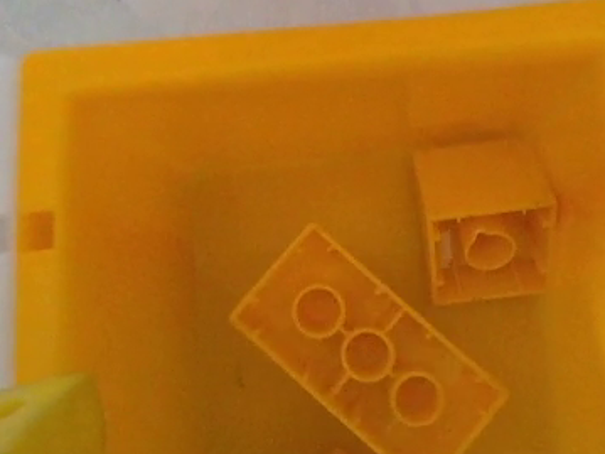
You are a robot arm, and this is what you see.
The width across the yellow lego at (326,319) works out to 0.030 meters.
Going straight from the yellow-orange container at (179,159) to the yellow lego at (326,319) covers 0.054 meters.
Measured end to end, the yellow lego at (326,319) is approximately 0.061 meters.
